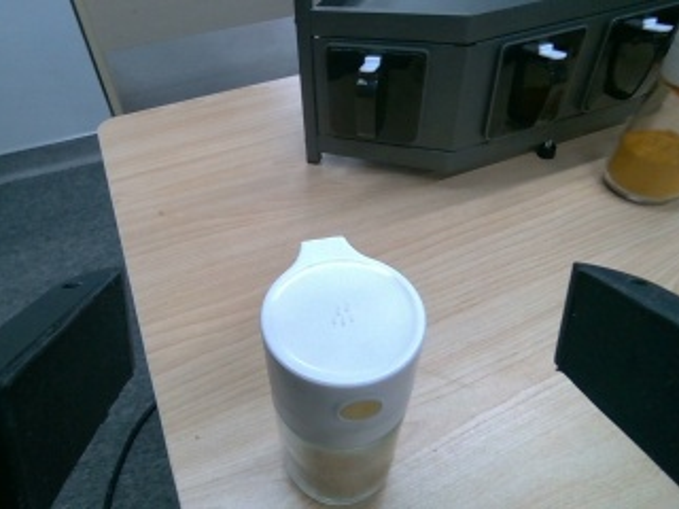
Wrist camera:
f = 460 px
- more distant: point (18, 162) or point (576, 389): point (18, 162)
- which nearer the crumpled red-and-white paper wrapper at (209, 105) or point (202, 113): not found
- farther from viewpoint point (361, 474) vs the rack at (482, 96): the rack at (482, 96)
